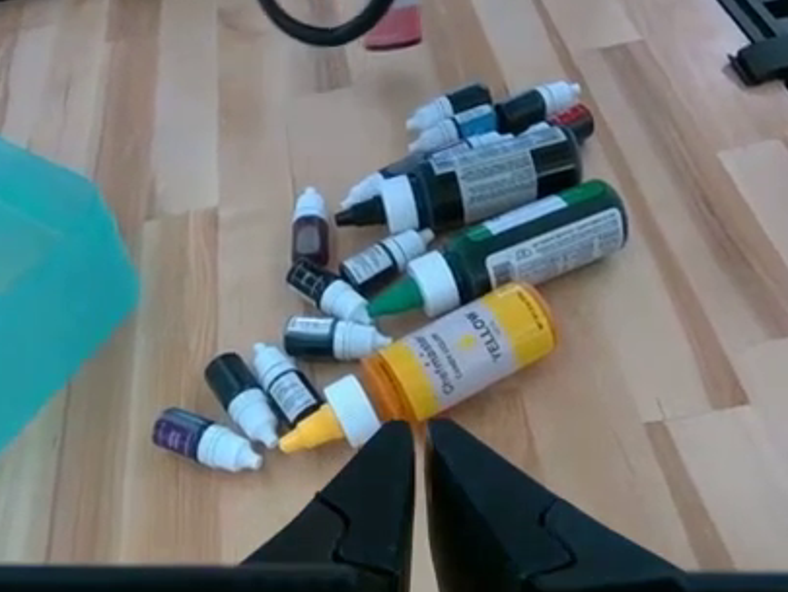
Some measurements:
I need to move sideways to line up with the yellow bottle at (458,355), and the move is 3 cm to the right.
The axial distance from the jaws to the yellow bottle at (458,355) is 13 cm.
